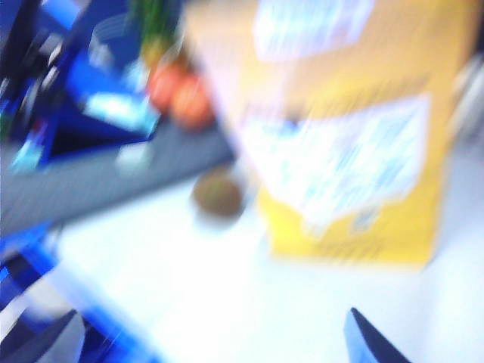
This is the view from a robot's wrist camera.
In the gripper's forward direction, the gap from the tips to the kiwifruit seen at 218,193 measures 281 millimetres.
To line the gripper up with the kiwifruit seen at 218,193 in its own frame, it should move 31 millimetres to the left and 149 millimetres down.
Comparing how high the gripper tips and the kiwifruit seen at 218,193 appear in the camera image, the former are lower.
